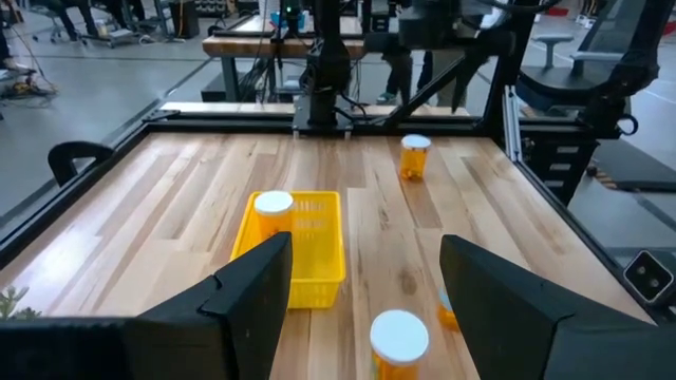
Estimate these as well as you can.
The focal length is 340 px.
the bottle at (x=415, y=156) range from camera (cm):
56.5
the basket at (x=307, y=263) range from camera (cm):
41.4
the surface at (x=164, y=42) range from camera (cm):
532.8
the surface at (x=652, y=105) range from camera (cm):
346.3
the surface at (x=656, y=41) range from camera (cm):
62.0
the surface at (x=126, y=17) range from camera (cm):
486.2
